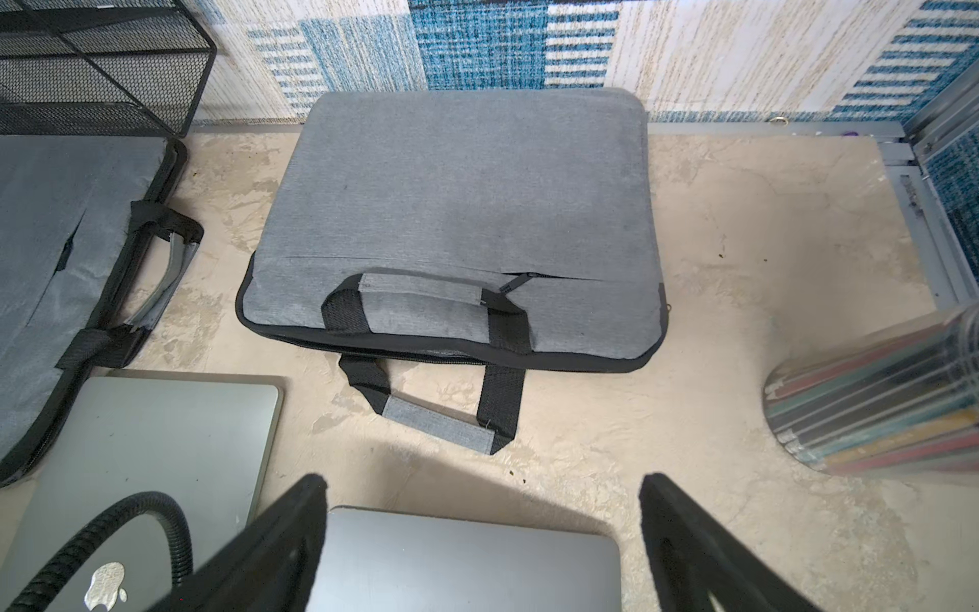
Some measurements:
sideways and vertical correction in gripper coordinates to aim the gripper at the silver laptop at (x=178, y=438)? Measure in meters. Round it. left 0.29 m; down 0.16 m
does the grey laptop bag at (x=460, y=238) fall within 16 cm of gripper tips no
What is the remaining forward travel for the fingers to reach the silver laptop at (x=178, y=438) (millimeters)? 169 mm
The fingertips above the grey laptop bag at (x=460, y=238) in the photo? no
